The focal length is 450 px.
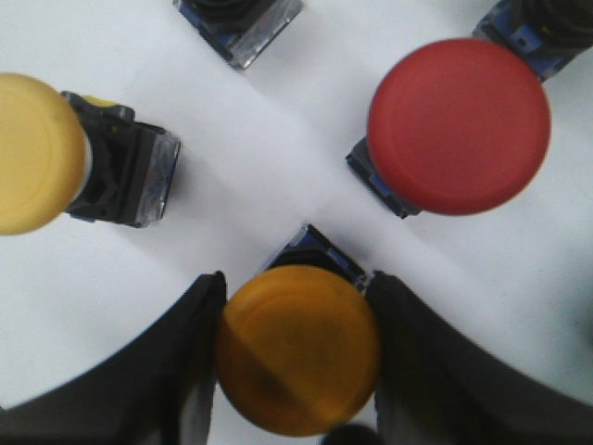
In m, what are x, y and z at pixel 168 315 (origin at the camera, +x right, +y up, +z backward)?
(-0.028, -0.025, -0.099)

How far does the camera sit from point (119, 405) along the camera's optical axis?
2.51 inches

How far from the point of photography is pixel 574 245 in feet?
0.548

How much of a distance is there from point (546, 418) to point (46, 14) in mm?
209

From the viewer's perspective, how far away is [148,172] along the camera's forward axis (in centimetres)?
15.4

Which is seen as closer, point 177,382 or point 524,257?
point 177,382

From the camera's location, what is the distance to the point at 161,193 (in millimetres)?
172

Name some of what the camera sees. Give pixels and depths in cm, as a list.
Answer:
- yellow button (298, 350): 10.1 cm
- red button (459, 125): 9.7 cm

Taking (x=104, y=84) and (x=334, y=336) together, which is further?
(x=104, y=84)

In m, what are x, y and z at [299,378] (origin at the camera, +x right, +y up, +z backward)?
(0.001, -0.039, -0.100)

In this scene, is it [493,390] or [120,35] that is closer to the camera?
[493,390]

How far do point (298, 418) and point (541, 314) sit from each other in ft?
0.370

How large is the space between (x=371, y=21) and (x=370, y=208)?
0.071 metres

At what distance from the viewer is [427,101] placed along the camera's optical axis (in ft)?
0.320

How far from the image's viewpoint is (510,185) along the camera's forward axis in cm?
9.7

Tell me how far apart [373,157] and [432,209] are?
1.7 centimetres

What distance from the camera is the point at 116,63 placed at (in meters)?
0.181

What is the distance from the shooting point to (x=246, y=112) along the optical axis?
0.177 metres
